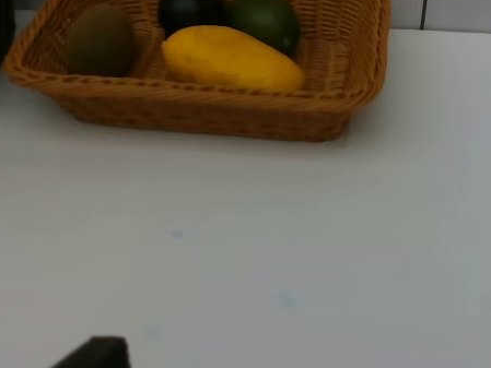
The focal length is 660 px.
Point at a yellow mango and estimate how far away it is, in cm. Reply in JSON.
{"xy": [217, 56], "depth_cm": 53.7}
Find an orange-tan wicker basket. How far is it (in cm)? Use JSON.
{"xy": [343, 8], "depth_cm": 64.6}
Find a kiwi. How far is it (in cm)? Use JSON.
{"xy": [101, 43], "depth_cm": 55.4}
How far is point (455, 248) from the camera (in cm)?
49.0
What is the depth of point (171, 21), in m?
0.588
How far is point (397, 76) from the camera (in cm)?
63.2
